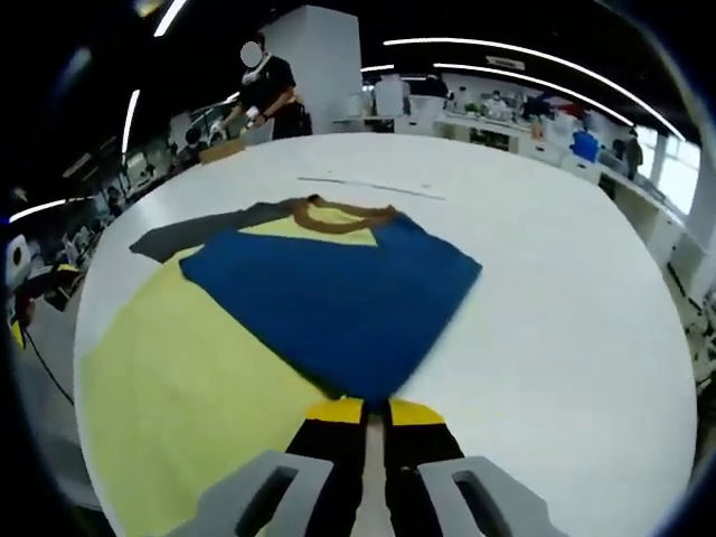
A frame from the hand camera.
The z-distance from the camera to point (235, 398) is 0.12m.
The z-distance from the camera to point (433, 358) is 0.14m.
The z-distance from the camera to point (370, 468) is 0.09m.
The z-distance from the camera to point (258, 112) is 1.01m.
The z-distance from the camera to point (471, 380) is 0.12m.
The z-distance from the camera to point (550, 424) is 0.09m.
